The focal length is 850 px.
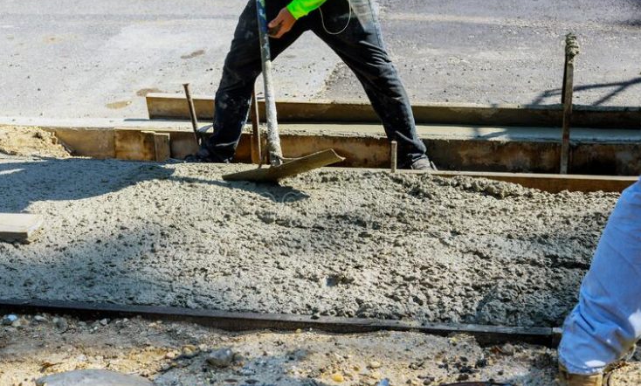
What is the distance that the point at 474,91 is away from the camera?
7.35 m

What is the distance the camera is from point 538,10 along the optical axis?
9.75m

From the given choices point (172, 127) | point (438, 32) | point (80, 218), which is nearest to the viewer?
point (80, 218)

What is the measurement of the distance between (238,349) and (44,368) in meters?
0.82

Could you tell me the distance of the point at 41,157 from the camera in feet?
19.1

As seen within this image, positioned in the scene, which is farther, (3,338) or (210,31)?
(210,31)

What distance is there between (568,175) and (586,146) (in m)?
0.54

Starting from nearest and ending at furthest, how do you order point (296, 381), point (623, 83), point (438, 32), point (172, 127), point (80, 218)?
point (296, 381), point (80, 218), point (172, 127), point (623, 83), point (438, 32)

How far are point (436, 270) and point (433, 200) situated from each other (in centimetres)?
73

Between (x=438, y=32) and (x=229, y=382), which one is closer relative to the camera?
(x=229, y=382)

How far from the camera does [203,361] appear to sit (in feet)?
11.7

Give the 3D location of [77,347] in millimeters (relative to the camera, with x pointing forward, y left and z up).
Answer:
(3713, 1071, -679)

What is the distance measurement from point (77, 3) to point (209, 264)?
25.2 feet

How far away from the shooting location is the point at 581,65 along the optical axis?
25.9ft

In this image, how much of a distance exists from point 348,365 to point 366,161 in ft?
8.44

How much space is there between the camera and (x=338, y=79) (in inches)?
306

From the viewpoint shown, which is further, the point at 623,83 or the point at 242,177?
the point at 623,83

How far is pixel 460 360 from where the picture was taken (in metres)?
3.53

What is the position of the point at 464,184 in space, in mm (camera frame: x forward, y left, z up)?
(4895, -830, 48)

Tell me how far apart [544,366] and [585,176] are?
68.3 inches

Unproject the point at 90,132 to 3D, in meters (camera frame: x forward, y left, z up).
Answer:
(6.17, 1.68, 0.44)

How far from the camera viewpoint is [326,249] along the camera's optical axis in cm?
435

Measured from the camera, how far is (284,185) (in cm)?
501
